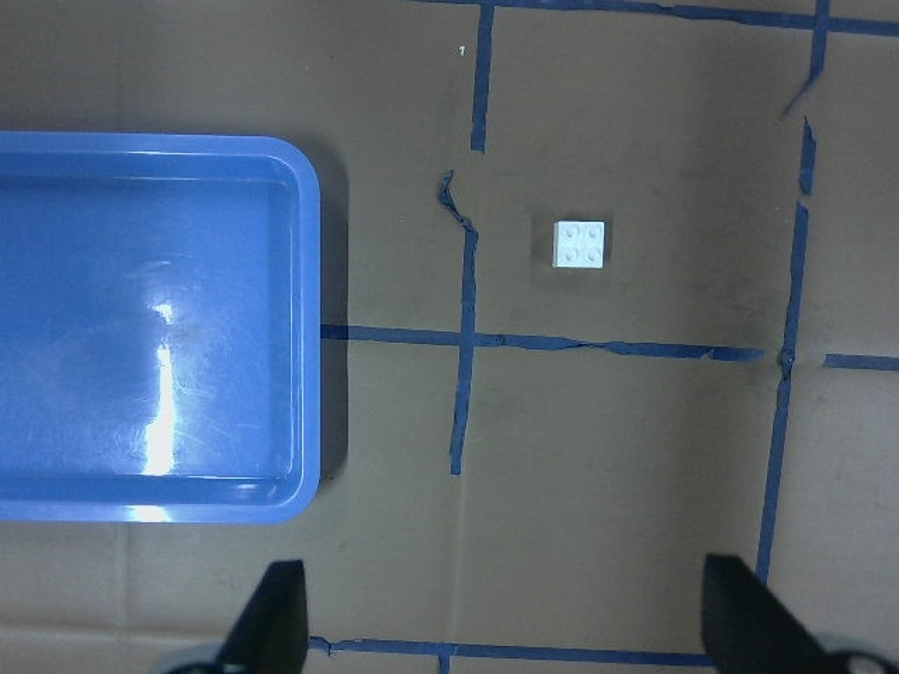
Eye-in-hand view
- Give me the in-plane correction for aiming the gripper at the white block. Report lengths in millimeters.
- Right 75 millimeters and up 97 millimeters
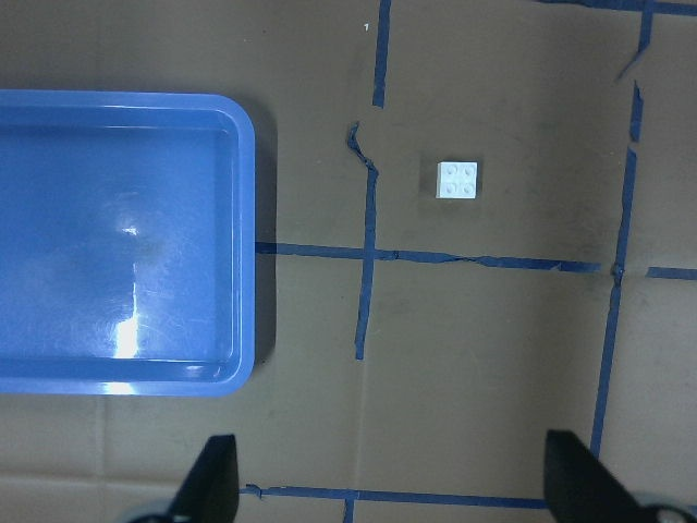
- Give me the in-plane correction for aiming the gripper at the white block. Report lengths in millimeters.
- Right 80 millimeters and up 99 millimeters
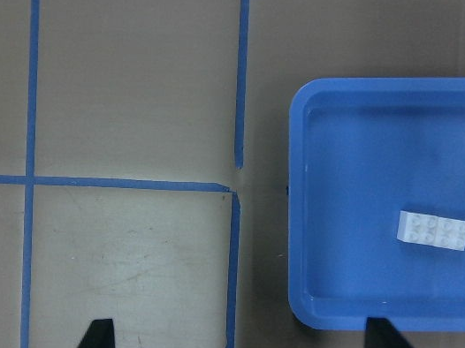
- Give me the in-plane correction for aiming the gripper at the tray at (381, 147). Report lengths in millimeters.
- Right 179 millimeters and up 58 millimeters
